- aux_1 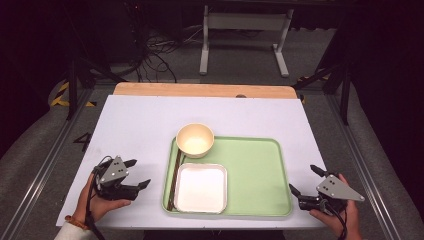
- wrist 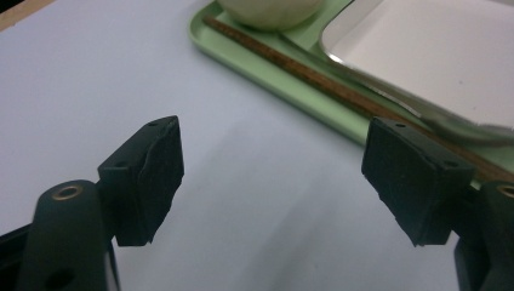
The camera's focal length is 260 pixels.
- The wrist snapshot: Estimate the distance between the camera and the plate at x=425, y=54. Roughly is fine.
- 201 mm.
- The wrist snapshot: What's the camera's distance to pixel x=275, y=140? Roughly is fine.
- 177 mm.
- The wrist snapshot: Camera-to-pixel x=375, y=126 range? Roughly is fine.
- 100 mm.
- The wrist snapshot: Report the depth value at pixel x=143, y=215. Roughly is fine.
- 76 mm.
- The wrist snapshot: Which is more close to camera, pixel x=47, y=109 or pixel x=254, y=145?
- Pixel x=254, y=145.
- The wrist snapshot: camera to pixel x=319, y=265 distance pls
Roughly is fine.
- 134 mm.
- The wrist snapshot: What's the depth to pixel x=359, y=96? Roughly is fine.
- 177 mm.
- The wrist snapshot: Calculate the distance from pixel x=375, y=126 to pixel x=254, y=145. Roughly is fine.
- 89 mm.
